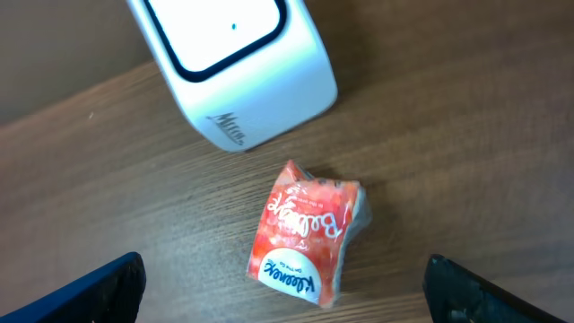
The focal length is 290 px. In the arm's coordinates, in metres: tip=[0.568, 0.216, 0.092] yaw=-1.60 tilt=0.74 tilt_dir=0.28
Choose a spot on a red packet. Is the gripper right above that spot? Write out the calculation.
Red packet: at (316, 214)
Spot straight below the gripper: (314, 257)
Gap right in the picture ≈ 0.001 m
Gap up in the picture ≈ 0.022 m
Picture right, in the arm's axes = (cos(yaw), sin(yaw)) = (cos(-1.60), sin(-1.60)) = (-0.029, -1.000)
Picture up, in the arm's axes = (-sin(yaw), cos(yaw)) = (1.000, -0.029)
Move = gap right × picture right + gap up × picture up = 0.001 × (-0.029, -1.000) + 0.022 × (1.000, -0.029) = (0.022, -0.002) m
New position = tip + move = (0.568, 0.216) + (0.022, -0.002) = (0.590, 0.214) m
Distance to move = √(0.022² + (-0.002)²) = 0.022 m
Lined up (within 0.02 m)? 0.022 ≥ 0.02, so no
